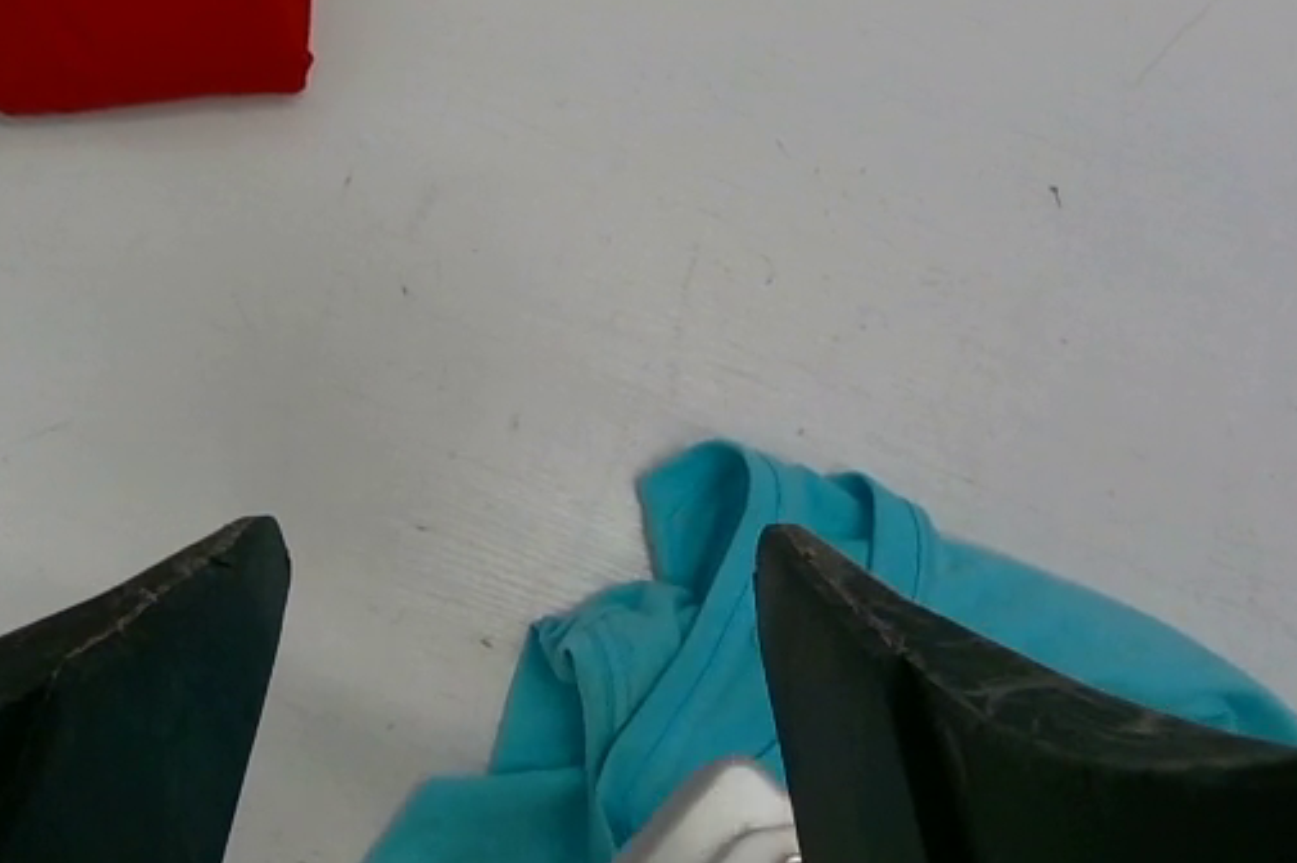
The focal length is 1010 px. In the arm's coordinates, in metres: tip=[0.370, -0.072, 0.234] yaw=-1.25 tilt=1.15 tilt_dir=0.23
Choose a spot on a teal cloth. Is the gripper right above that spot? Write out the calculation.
Teal cloth: at (635, 692)
Spot straight below the gripper: (421, 629)
Offset right in the image ≈ 0.069 m
Offset up in the image ≈ -0.021 m
Image right, in the arm's axes = (cos(yaw), sin(yaw)) = (cos(-1.25), sin(-1.25)) = (0.315, -0.949)
Image up, in the arm's axes = (-sin(yaw), cos(yaw)) = (0.949, 0.315)
Move = offset right × image right + offset up × image up = 0.069 × (0.315, -0.949) + (-0.021) × (0.949, 0.315) = (0.002, -0.072) m
New position = tip + move = (0.370, -0.072) + (0.002, -0.072) = (0.372, -0.144) m
Length of the move = √(0.002² + (-0.072)²) = 0.072 m
Lined up (within 0.02 m)? 0.072 ≥ 0.02, so no
